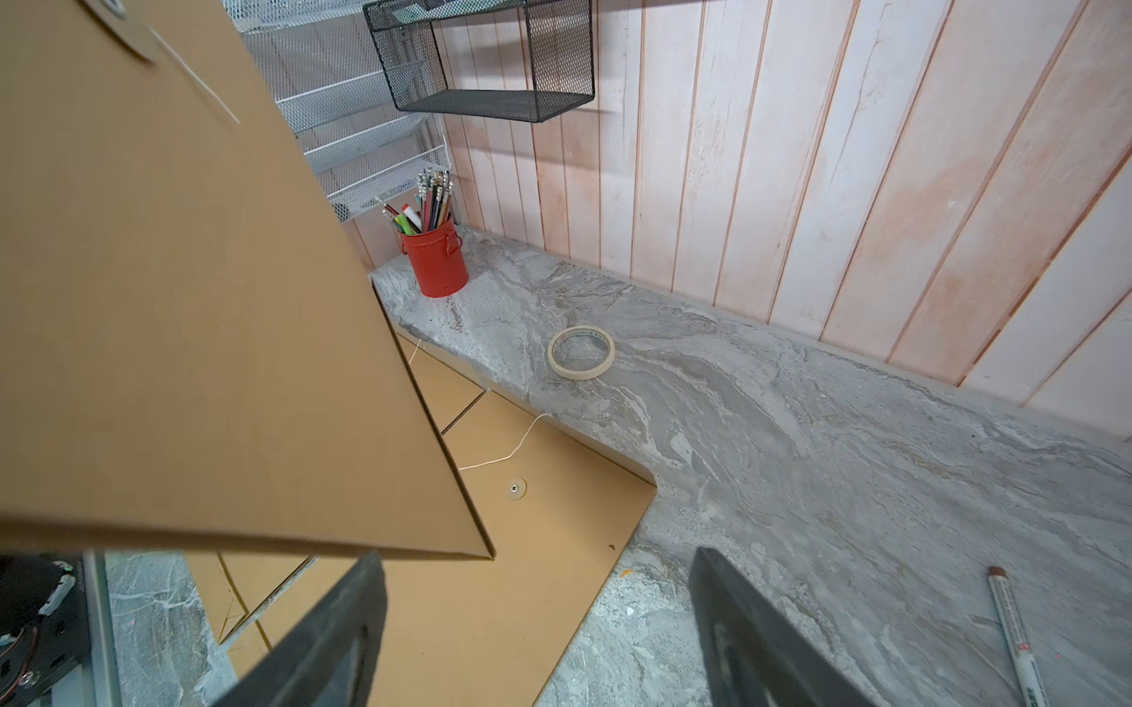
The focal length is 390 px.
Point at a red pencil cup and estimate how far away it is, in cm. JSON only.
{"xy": [434, 254], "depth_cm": 65.8}
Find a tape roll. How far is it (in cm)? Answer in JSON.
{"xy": [583, 330], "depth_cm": 57.8}
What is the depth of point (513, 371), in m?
0.549
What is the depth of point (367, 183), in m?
0.712
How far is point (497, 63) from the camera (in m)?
0.625
